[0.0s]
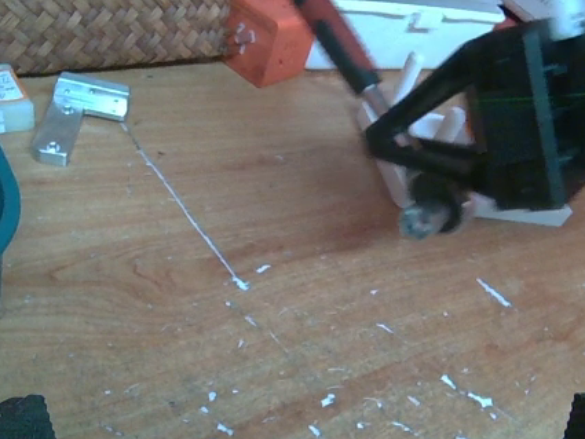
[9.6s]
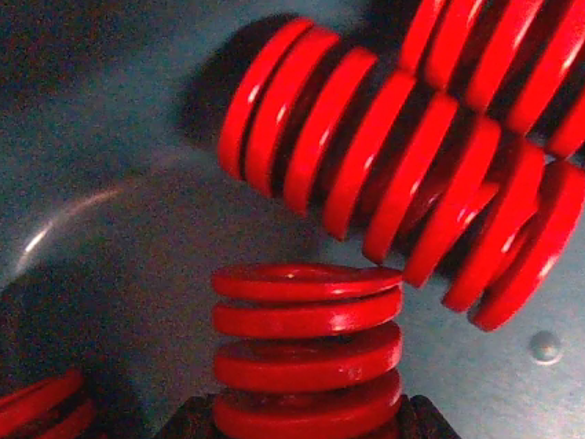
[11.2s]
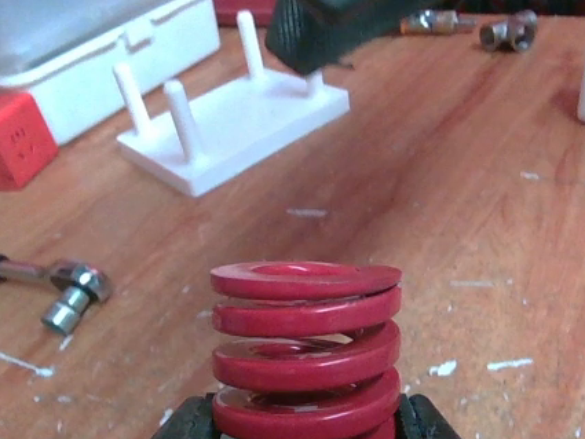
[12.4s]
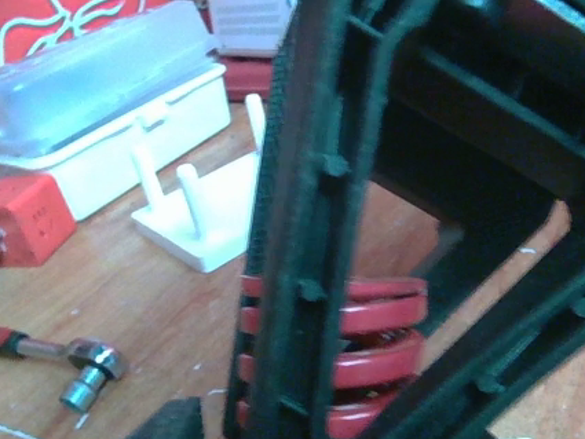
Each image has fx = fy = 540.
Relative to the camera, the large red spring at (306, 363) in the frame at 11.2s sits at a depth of 68 mm.
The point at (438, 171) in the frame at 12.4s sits 109 mm from the camera.
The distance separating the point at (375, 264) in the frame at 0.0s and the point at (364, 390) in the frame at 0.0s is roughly 92 mm.
